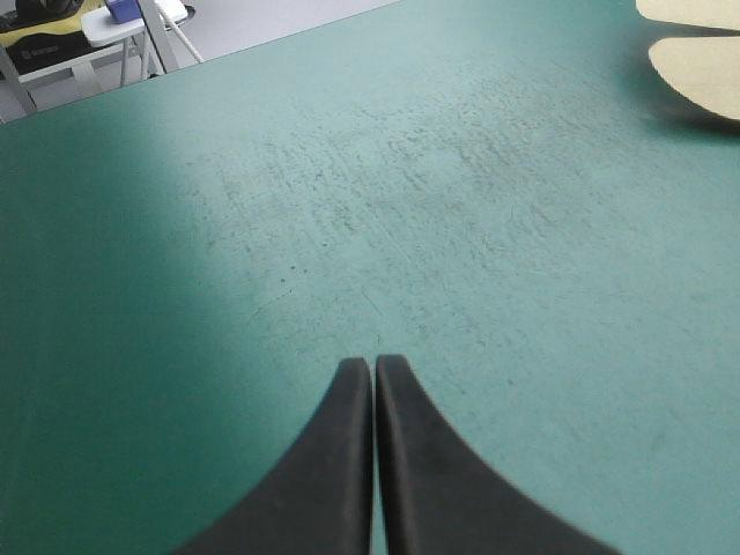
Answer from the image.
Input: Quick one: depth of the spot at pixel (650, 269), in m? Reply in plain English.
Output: The spot at pixel (650, 269) has a depth from the camera of 0.36 meters.
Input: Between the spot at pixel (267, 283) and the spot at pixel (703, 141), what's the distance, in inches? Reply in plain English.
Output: The actual distance between the spot at pixel (267, 283) and the spot at pixel (703, 141) is close to 14 inches.
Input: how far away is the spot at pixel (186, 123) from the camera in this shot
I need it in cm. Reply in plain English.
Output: The distance between the lens and the spot at pixel (186, 123) is 60 centimeters.
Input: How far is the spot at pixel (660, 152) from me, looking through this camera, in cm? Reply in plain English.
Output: Along the camera's viewing axis, the spot at pixel (660, 152) is 44 centimeters out.
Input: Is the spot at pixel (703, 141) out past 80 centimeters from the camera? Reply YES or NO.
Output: NO
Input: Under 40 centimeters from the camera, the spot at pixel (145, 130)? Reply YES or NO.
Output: NO
